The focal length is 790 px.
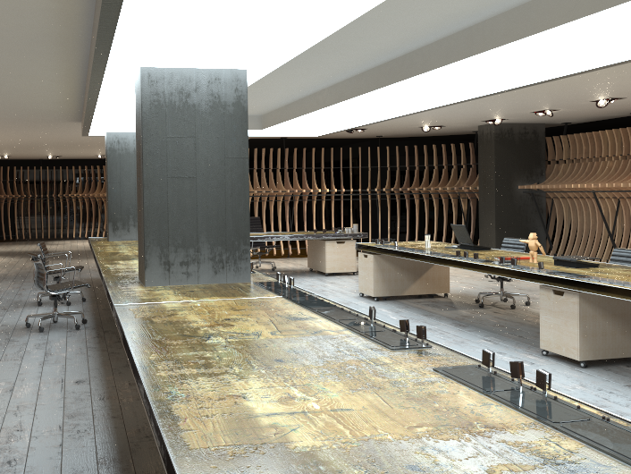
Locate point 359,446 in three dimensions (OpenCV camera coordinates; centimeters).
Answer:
(13, 62, 237)

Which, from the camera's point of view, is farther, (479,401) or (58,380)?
(58,380)

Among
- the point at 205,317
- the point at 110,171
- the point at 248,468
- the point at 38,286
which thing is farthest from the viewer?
the point at 110,171

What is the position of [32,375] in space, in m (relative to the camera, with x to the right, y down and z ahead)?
(-2.37, 1.16, 6.55)

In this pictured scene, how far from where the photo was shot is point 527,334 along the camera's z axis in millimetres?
8344

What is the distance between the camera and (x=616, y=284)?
620cm

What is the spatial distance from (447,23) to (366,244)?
5341 mm

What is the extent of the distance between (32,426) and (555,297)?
14.5ft

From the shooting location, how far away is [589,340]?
6.76 m

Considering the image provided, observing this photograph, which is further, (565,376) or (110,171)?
(110,171)

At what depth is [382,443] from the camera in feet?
7.88

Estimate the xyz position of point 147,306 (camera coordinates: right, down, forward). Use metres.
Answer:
(-1.14, 0.47, 5.30)

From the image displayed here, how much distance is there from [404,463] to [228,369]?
132 centimetres

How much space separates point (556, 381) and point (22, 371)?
4377 mm

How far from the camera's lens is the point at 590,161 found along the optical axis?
15058mm

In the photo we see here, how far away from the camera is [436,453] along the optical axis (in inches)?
90.8

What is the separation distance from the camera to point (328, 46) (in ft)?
22.8

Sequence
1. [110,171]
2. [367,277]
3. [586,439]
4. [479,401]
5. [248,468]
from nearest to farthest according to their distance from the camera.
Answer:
[248,468] → [586,439] → [479,401] → [367,277] → [110,171]

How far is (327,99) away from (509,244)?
10.1 feet

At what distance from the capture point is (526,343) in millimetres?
7817

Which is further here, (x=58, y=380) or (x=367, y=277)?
(x=367, y=277)

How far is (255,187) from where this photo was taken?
18006 mm

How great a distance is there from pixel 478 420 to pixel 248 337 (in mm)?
1737
